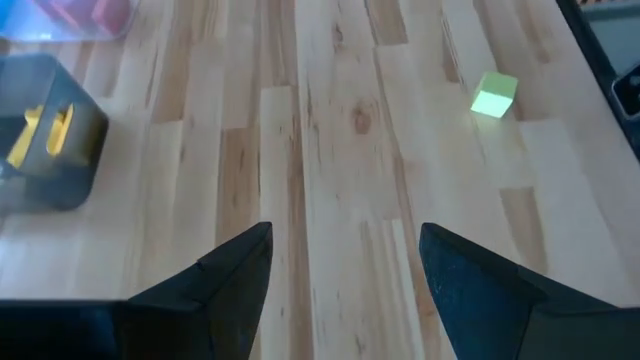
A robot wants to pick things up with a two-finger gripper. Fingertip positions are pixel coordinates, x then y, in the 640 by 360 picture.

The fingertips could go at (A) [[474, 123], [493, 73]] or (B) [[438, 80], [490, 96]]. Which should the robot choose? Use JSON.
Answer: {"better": "A", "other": "finger_hits_object"}

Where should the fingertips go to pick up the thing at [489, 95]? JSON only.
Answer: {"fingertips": [[463, 91], [517, 107]]}

